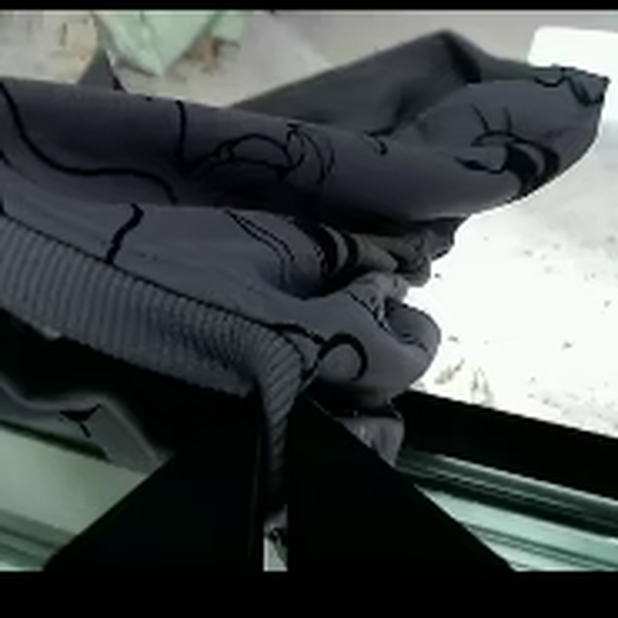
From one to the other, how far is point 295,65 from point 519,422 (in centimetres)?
31.2

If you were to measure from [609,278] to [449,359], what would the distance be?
0.117 meters

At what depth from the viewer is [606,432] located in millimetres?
505

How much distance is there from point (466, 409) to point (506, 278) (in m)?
0.094

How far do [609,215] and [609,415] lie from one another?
0.134 metres

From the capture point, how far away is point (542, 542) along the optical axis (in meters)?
0.504

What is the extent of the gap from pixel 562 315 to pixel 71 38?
463mm

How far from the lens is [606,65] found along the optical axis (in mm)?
540

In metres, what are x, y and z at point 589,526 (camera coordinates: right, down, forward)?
(0.180, 0.140, 0.499)

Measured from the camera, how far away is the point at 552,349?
1.711ft

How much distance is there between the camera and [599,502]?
19.62 inches

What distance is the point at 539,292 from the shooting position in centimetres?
52.9

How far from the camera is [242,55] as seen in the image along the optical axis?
605 millimetres

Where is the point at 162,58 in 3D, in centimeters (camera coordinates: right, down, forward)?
(-11.9, -20.2, 61.8)

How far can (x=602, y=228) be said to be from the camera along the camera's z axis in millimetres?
526

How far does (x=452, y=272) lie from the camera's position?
545mm

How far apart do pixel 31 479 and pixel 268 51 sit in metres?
0.391

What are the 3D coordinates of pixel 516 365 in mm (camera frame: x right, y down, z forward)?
(140, 39, 525)
